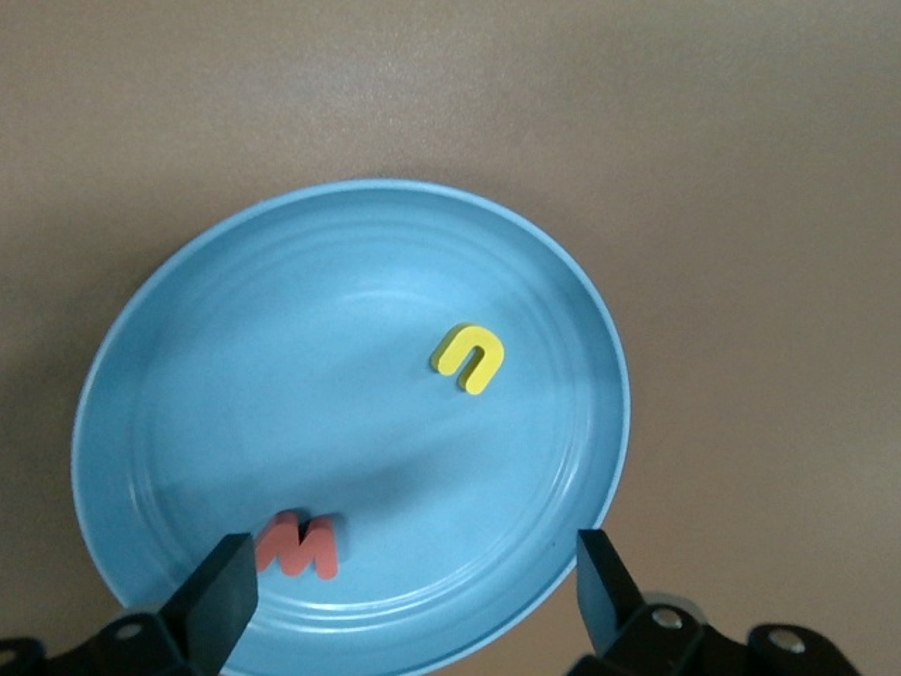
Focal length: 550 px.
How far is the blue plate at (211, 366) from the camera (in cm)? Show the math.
True size ≈ 19.3 cm
Opposite edges: (73, 428), (628, 428)
Apparent size = 628 − 73 = 555 px
Distance = focal length × true size ÷ apparent size = 550 × 19.3 ÷ 555 = 19.1 cm
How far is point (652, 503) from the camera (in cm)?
26.9
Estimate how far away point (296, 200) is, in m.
0.162
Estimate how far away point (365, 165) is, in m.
0.189
